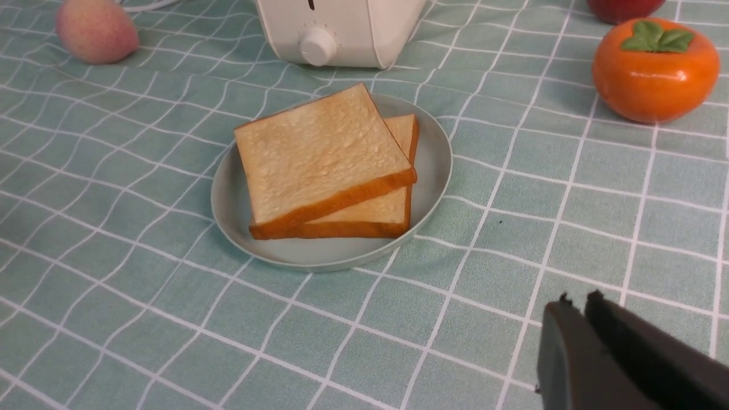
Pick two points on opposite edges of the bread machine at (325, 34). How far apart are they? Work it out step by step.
True size ≈ 13.8 cm
Edge pixels: (265, 34), (410, 34)
Size in pixels = 410 - 265 = 145 px
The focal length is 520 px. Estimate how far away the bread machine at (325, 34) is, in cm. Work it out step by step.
Depth = focal length · true size / size in pixels = 520 · 13.8 / 145 = 49.5 cm
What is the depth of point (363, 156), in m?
0.372
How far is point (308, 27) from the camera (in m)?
0.467
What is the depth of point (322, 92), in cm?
48.4
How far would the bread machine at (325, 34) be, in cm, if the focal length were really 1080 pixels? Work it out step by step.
Depth = focal length · true size / size in pixels = 1080 · 13.8 / 145 = 102.8 cm
